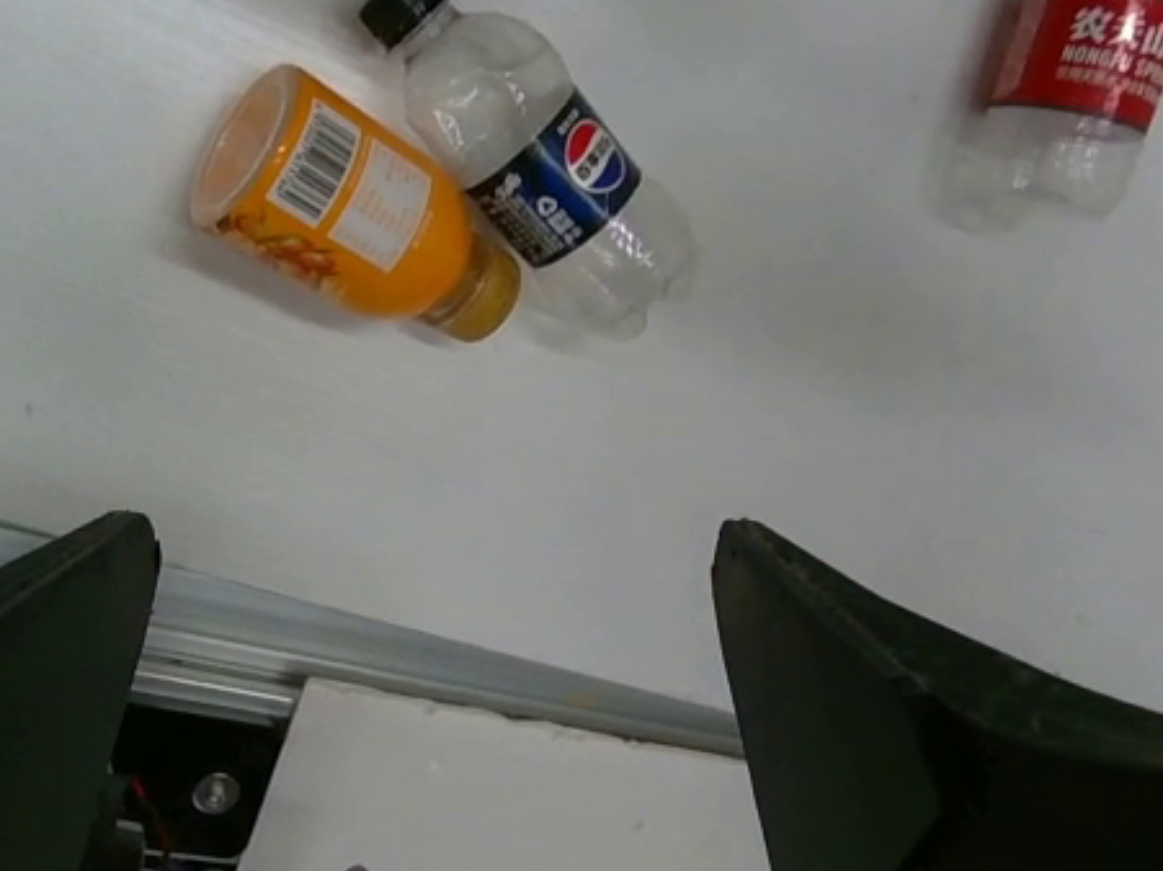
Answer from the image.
Q1. Give me the longest visible dimension of the orange bottle @ (310, 184). (in centimetres) Round it.
A1. 12 cm

Q2. The orange bottle @ (310, 184): how wide? (in centimetres) Round it.
A2. 6 cm

